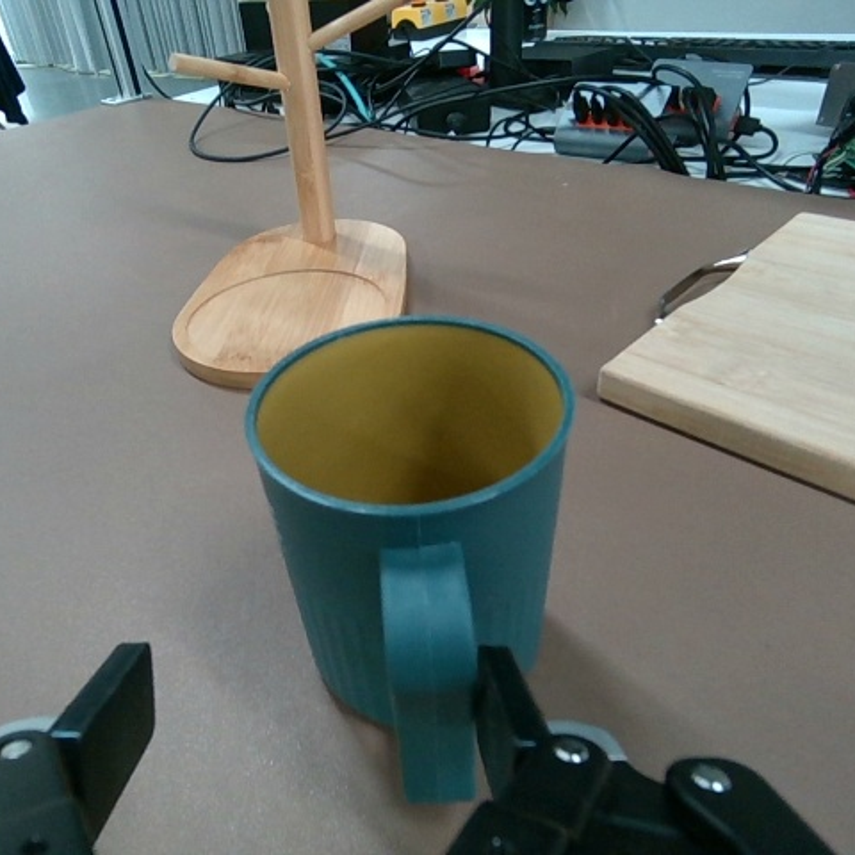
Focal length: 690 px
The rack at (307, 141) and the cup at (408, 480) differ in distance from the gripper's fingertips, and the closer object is the cup.
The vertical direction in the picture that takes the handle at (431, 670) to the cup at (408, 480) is up.
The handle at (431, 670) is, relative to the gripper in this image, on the right.
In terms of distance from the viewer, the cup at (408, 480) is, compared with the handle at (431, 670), farther.
